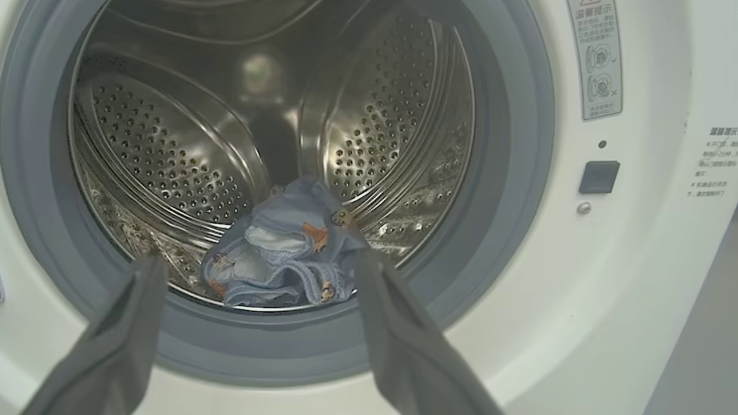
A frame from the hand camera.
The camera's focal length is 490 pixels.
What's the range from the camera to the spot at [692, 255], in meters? 0.375
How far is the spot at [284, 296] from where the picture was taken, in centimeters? 43.0
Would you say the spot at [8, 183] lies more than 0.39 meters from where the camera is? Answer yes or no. No
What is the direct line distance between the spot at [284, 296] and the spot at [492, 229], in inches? 7.3
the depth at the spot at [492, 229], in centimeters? 35.1
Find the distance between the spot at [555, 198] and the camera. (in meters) 0.351
